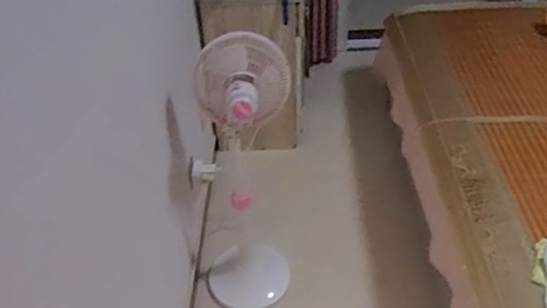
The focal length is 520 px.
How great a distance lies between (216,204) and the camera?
2.090 metres

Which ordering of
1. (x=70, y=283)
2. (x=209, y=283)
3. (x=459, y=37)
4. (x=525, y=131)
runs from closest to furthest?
(x=70, y=283)
(x=525, y=131)
(x=209, y=283)
(x=459, y=37)

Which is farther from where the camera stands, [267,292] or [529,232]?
[267,292]

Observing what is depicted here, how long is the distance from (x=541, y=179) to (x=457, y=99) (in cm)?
58.0

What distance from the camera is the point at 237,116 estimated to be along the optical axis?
4.520ft

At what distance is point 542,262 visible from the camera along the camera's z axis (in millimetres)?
1255

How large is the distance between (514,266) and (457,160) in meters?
0.390

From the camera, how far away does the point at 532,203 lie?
56.80 inches

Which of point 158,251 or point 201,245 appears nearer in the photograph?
point 158,251

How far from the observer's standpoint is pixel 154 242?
1.439 m

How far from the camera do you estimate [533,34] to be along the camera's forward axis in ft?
6.908

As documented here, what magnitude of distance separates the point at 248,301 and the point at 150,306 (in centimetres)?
46.6

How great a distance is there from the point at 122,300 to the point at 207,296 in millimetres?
616

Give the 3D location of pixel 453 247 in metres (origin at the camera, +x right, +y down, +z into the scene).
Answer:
(0.477, 0.251, 1.417)

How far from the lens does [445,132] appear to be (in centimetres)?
168.2

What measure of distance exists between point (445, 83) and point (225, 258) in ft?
3.559

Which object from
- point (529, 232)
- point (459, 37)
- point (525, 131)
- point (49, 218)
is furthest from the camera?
point (459, 37)

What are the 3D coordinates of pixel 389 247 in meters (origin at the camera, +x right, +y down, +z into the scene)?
(0.501, 0.408, 2.291)

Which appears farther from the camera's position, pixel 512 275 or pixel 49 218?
pixel 512 275

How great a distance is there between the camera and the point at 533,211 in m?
1.416

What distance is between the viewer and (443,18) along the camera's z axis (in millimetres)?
2229

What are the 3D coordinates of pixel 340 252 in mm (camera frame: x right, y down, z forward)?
(218, 330, 1741)

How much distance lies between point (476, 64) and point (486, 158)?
0.635 m
